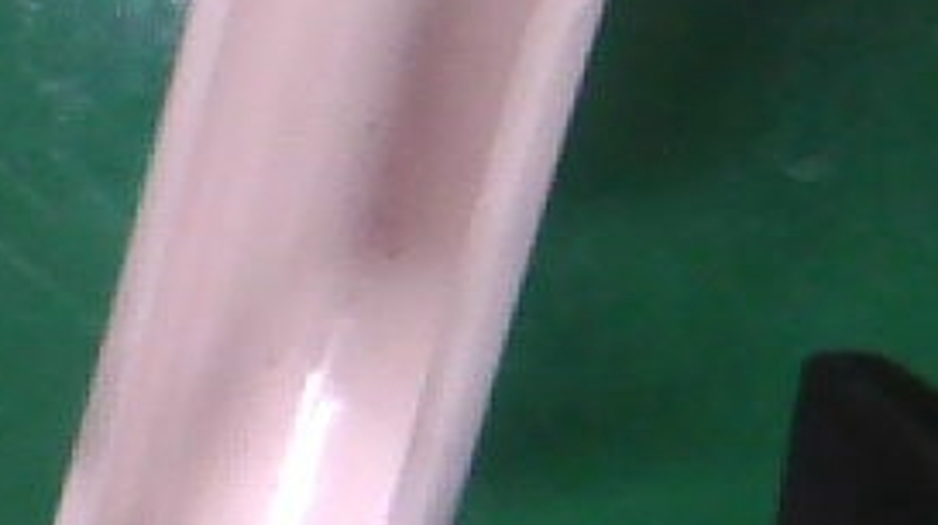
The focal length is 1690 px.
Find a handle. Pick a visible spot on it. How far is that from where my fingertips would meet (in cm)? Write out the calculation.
Where the fingertips would meet: at (261, 475), depth ≈ 12.0 cm
Handle: at (379, 73), depth ≈ 12.4 cm
Forward = object depth − fingertip depth = 12.4 − 12.0 = 0.4 cm
Right of the fingertips ≈ 0.9 cm
Down from the fingertips ≈ -2.9 cm
Straight-line distance = √(forward² + right² + down²) = √(0.4² + 0.9² + (-2.9)²) = 3.1 cm
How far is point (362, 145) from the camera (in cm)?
12.5
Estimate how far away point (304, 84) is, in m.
0.125
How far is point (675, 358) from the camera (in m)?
0.203
